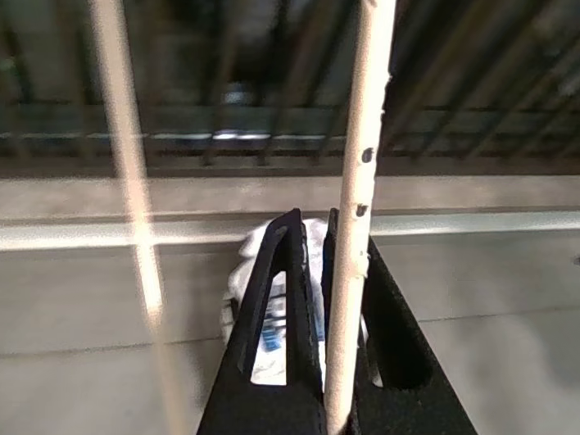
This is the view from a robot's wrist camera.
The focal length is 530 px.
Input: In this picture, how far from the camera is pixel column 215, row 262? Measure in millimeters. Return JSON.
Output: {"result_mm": 1441}
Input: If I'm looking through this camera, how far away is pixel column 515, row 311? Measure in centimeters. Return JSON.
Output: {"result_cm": 158.1}
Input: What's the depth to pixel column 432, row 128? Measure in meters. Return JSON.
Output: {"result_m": 1.216}
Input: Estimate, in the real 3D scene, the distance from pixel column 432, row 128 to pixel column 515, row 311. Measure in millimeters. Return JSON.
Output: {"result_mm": 693}
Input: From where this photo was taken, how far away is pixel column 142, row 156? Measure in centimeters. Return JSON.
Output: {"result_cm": 114.8}
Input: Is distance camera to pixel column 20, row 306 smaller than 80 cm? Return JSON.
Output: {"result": false}
